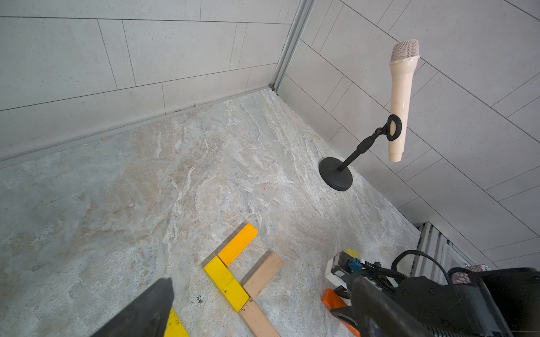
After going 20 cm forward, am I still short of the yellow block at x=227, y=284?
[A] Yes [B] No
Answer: B
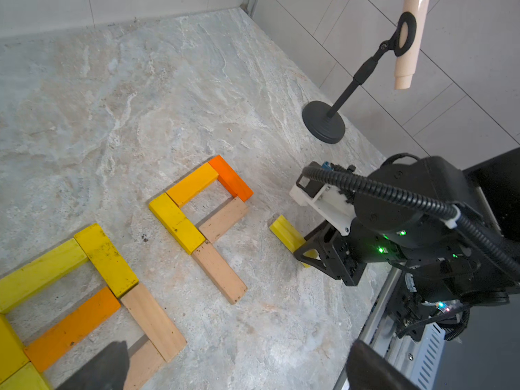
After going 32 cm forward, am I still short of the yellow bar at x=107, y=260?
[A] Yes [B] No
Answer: B
